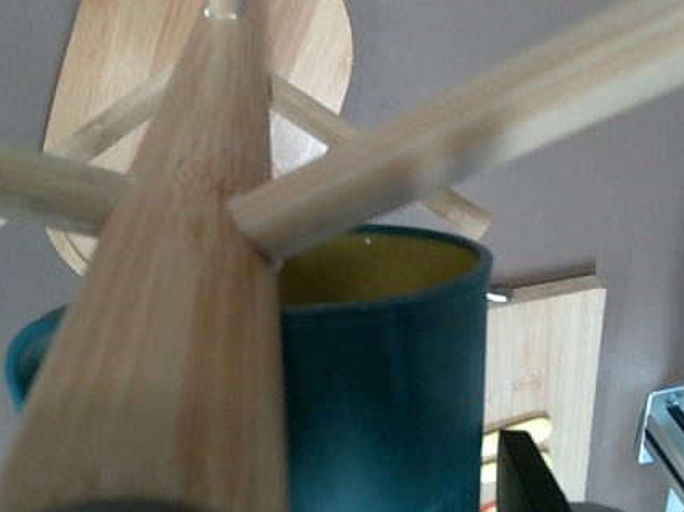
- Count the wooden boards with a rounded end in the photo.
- There is one wooden board with a rounded end.
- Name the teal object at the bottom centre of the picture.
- A mug
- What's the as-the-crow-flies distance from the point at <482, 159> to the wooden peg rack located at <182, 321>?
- 34 millimeters
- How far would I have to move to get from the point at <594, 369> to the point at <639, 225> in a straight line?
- 108 millimeters
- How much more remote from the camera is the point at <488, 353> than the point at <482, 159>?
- 345 millimeters
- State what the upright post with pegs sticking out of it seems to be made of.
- It seems to be made of wood.
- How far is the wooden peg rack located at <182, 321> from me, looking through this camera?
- 60 millimeters
